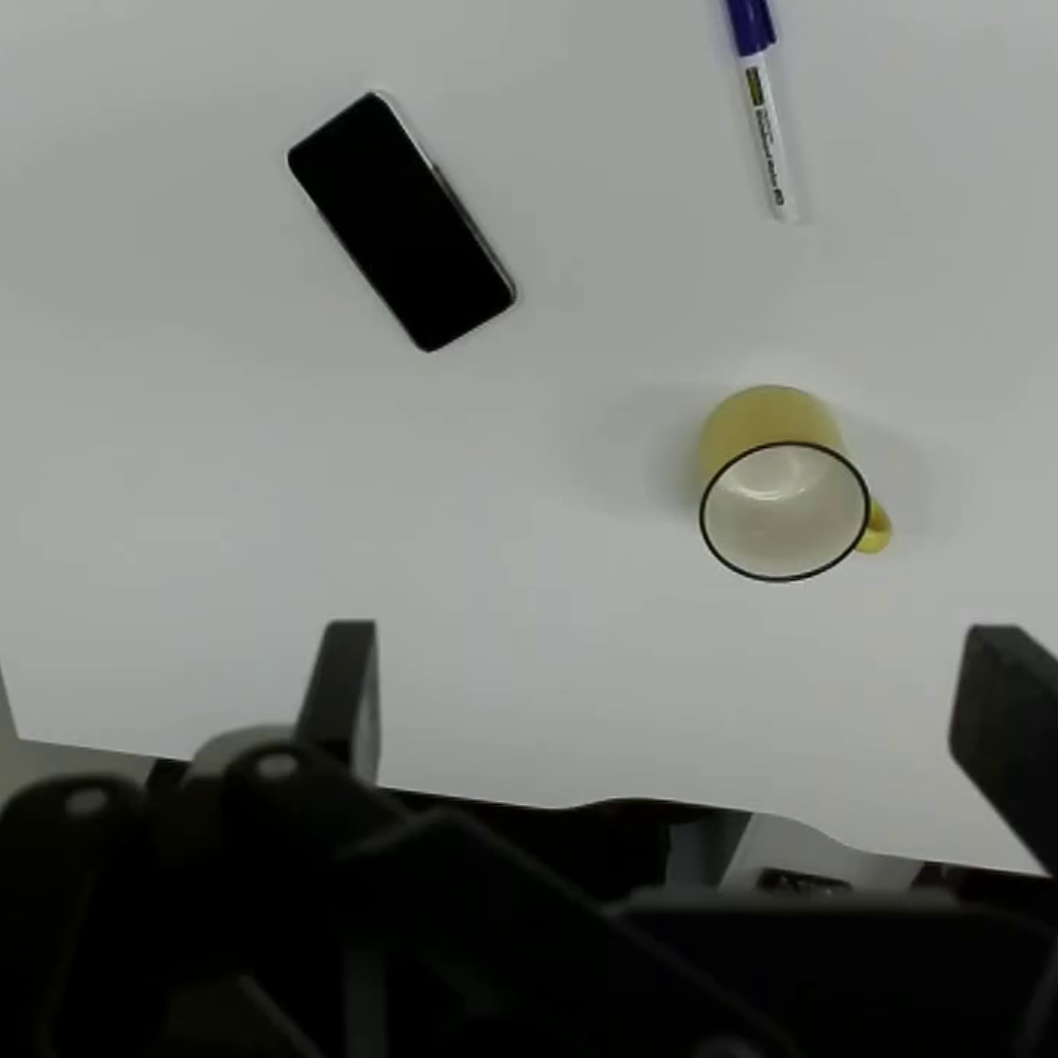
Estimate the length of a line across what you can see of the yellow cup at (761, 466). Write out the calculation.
True size ≈ 12.0 cm
Endpoints: (726, 402), (821, 573)
Size in pixels = sqrt((821 - 726)^2 + (573 - 402)^2) = 196 px
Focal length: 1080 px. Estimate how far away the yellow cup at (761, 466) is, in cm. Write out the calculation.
Depth = focal length * true size / size in pixels = 1080 * 12.0 / 196 = 66.1 cm
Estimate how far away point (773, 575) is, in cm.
66.3
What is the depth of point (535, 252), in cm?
64.6
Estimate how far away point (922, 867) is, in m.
1.081
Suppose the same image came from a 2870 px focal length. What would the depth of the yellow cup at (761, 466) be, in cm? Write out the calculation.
Depth = focal length * true size / size in pixels = 2870 * 12.0 / 196 = 175.7 cm
